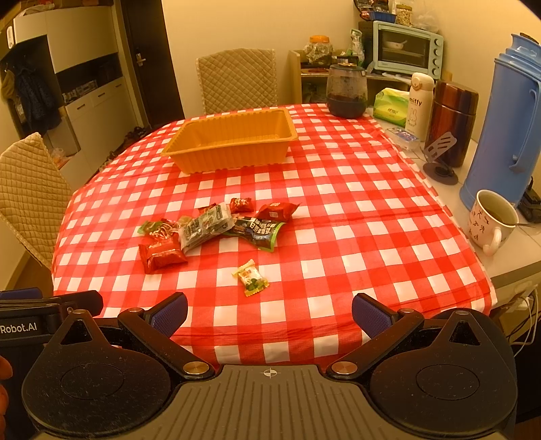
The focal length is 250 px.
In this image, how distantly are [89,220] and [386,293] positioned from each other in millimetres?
572

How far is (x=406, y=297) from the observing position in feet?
0.898

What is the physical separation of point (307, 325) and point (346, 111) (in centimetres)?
64.0

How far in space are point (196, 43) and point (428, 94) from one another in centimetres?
140.1

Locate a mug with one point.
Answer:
(491, 220)

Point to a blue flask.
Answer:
[508,128]

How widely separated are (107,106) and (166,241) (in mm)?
2912

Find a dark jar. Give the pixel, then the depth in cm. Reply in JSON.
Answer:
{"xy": [347, 91], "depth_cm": 62.5}

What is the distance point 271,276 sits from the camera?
32.0cm

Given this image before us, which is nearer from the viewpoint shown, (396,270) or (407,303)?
(407,303)

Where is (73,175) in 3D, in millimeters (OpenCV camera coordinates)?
(-1853, -547, 1809)

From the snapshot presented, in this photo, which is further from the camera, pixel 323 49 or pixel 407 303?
pixel 323 49

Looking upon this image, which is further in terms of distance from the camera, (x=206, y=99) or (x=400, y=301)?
(x=206, y=99)

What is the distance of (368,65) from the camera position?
1.105m

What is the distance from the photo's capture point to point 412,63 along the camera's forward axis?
1029mm

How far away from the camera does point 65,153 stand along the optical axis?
1753mm

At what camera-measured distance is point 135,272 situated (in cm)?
34.1

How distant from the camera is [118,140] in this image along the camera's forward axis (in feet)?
8.181

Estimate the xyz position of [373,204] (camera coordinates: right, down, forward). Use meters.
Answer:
(0.175, -0.049, 0.400)

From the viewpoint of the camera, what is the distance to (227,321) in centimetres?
27.9
